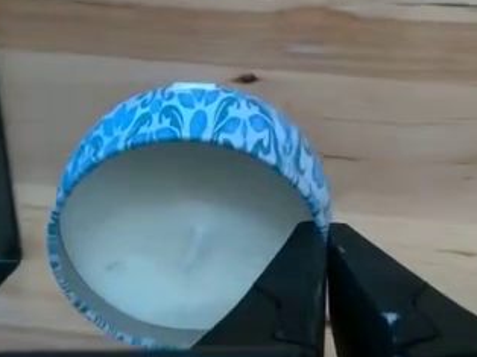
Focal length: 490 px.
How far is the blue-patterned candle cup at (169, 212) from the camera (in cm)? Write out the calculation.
Real size ≈ 6.6 cm
Opposite edges: (67, 296), (286, 117)
Size in the image = √((286 - 67)² + (296 - 117)²) = 283 px
Depth = focal length · real size / size in the image = 490 · 6.6 / 283 = 11.4 cm
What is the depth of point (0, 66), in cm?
15.0
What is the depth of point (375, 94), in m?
0.147
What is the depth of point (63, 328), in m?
0.184
